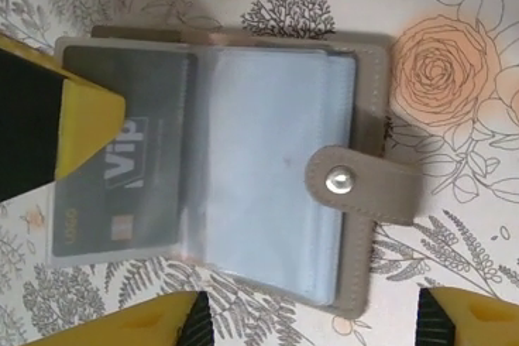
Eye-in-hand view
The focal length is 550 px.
Q: Report fingertip-to-grey VIP card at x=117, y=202 range. (in cm) Just the number.
A: 15.5
